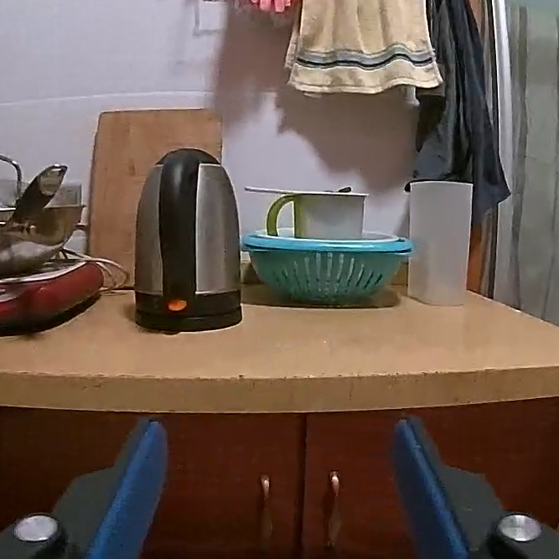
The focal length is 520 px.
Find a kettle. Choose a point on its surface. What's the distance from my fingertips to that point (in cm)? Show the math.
Where the fingertips would meet: pixel (279, 435), depth ≈ 13.1 cm
Kettle: pixel (185, 211), depth ≈ 61.0 cm
Forward = object depth - fingertip depth = 61.0 - 13.1 = 47.9 cm
Right of the fingertips ≈ -11.4 cm
Down from the fingertips ≈ -14.2 cm
Total distance = sqrt(forward^2 + right^2 + down^2) = sqrt(47.9^2 + (-11.4)^2 + (-14.2)^2) = 51.2 cm
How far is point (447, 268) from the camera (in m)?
0.852
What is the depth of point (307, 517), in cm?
54.3
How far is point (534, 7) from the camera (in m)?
1.257
